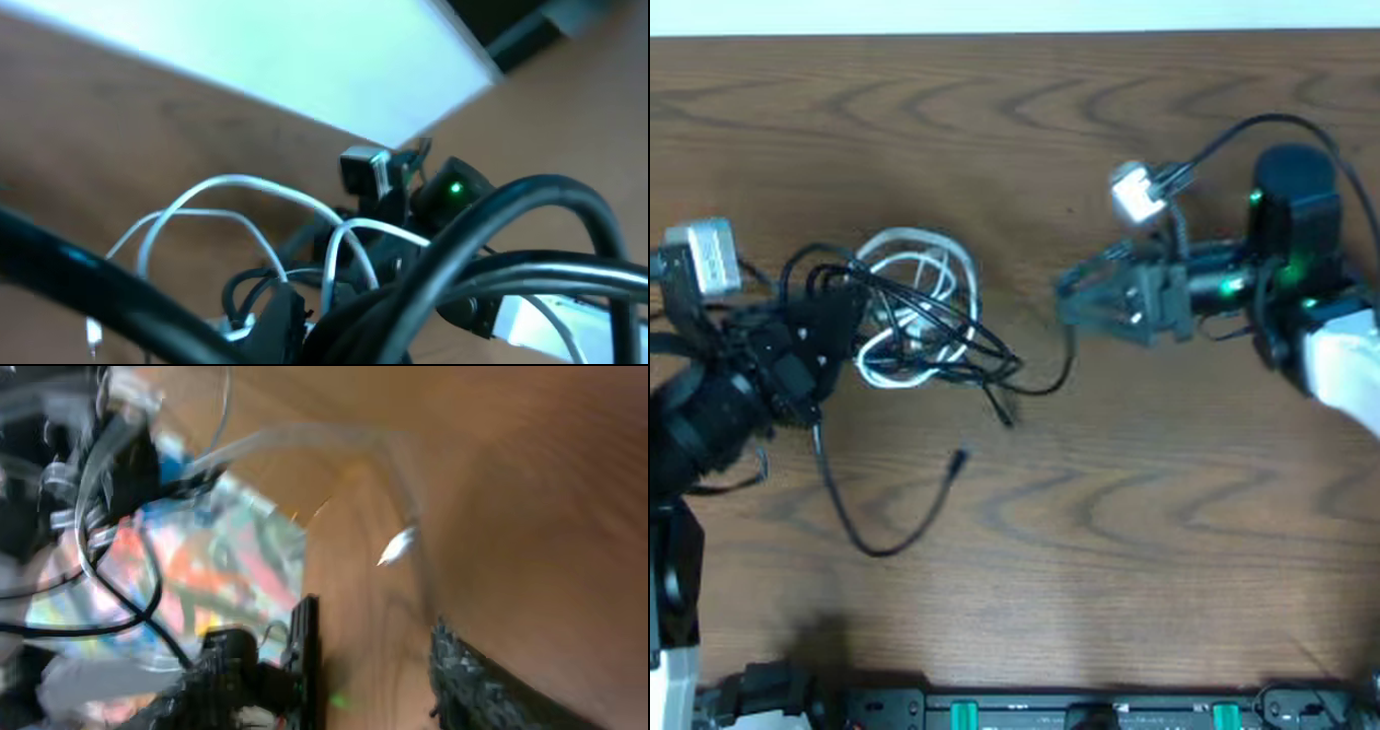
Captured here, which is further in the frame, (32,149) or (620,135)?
(620,135)

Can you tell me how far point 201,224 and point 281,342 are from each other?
45.9cm

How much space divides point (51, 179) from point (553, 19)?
108.1 centimetres

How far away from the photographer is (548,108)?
91.7 cm

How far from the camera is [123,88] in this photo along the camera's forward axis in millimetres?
510

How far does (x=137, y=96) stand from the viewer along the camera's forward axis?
52.0 cm

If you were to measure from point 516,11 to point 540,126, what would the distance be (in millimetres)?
297

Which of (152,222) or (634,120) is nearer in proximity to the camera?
(152,222)

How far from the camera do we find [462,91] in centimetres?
103.2

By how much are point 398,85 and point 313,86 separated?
0.241 meters

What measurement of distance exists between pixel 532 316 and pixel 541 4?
799 mm

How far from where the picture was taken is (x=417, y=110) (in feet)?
3.427

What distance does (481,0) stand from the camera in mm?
747

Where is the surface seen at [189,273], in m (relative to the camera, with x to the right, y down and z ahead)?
(-0.169, 0.115, 0.441)

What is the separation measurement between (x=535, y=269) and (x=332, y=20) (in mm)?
662

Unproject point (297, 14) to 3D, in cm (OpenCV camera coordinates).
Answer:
(-4.8, -29.5, 61.9)

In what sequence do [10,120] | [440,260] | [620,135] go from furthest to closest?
1. [620,135]
2. [10,120]
3. [440,260]

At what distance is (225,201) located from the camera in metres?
0.542

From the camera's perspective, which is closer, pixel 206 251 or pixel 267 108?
pixel 206 251

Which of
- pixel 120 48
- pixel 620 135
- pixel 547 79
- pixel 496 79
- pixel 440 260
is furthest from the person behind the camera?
pixel 496 79

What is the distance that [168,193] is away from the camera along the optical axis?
47.8 cm

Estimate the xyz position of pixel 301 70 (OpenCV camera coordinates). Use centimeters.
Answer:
(-4.8, -23.4, 74.2)

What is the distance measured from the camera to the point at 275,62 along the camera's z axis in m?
0.699
